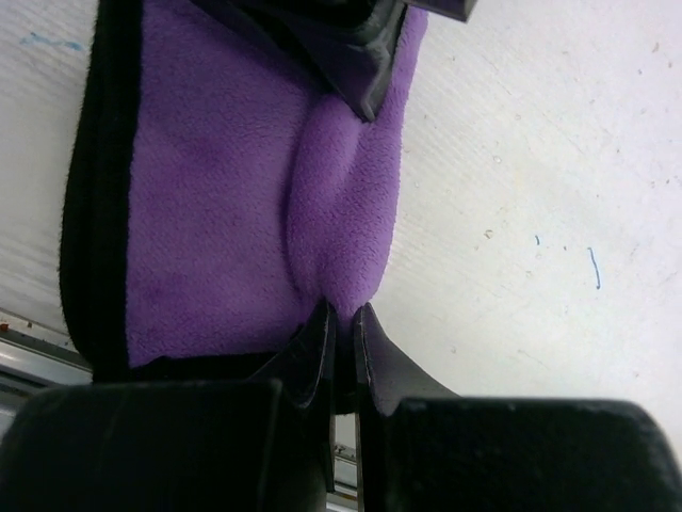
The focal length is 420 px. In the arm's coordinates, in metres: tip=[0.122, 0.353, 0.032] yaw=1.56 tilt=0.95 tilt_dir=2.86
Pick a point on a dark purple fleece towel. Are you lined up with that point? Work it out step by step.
Dark purple fleece towel: pixel (263, 189)
Spot straight below the gripper: (326, 308)
Error right in the image ≈ -0.029 m
Error up in the image ≈ 0.041 m
Image right, in the arm's axes = (cos(yaw), sin(yaw)) = (cos(1.56), sin(1.56)) = (0.011, 1.000)
Image up, in the arm's axes = (-sin(yaw), cos(yaw)) = (-1.000, 0.011)
Move = error right × image right + error up × image up = -0.029 × (0.011, 1.000) + 0.041 × (-1.000, 0.011) = (-0.041, -0.029) m
Target = tip + move = (0.122, 0.353) + (-0.041, -0.029) = (0.081, 0.324) m
Distance to move = √((-0.041)² + (-0.029)²) = 0.050 m
Lined up (within 0.02 m)? 0.050 ≥ 0.02, so no
